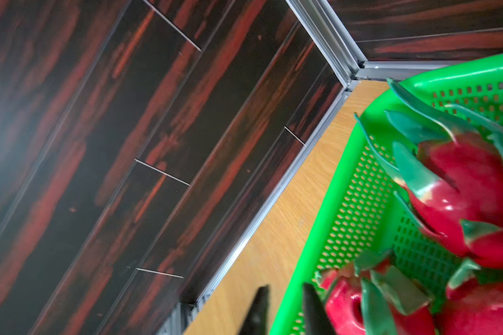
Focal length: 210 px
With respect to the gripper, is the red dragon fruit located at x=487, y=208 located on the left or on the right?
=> right
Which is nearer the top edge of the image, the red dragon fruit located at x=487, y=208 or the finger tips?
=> the red dragon fruit located at x=487, y=208
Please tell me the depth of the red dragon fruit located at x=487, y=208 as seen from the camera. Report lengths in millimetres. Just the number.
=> 151
